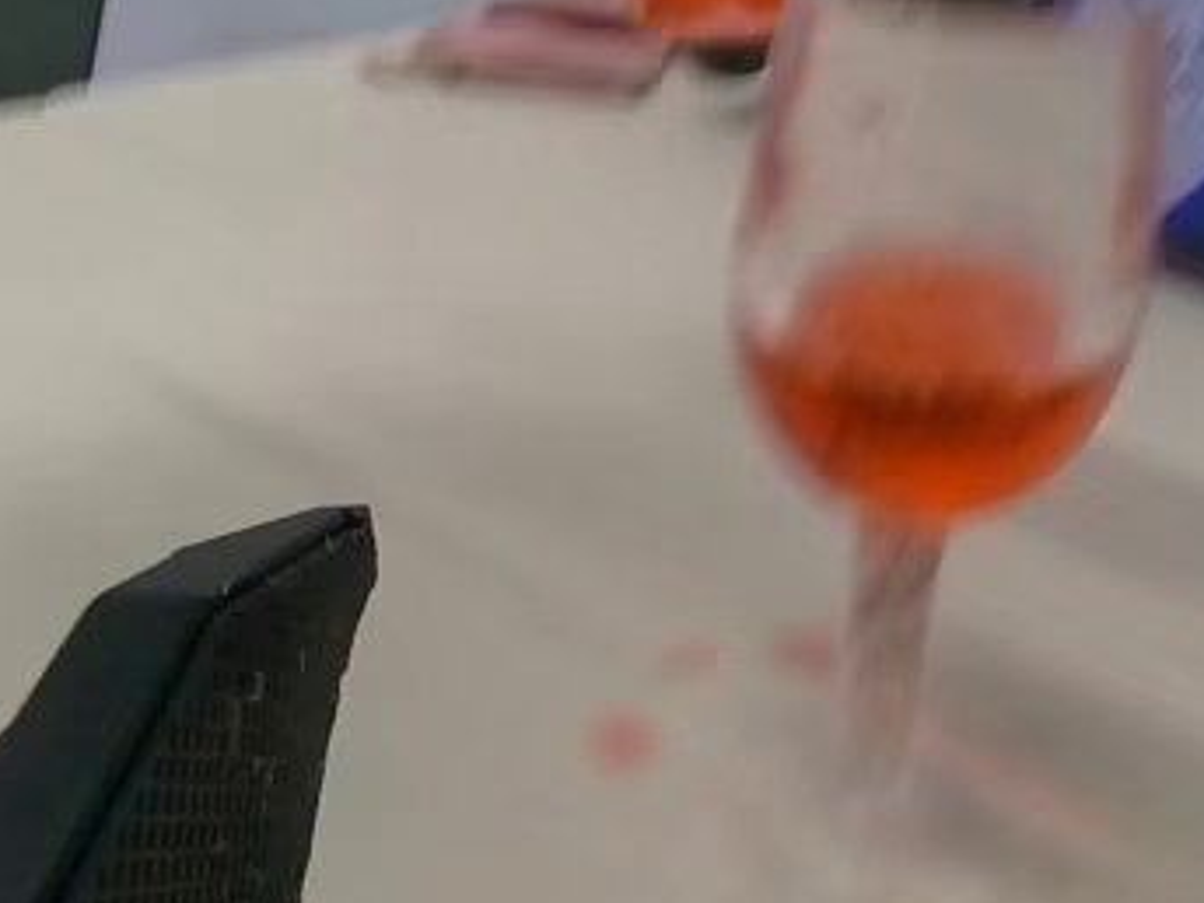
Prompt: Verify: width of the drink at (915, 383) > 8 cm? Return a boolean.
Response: False

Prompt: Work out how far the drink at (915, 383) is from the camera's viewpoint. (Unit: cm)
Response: Approximately 22.9 cm.

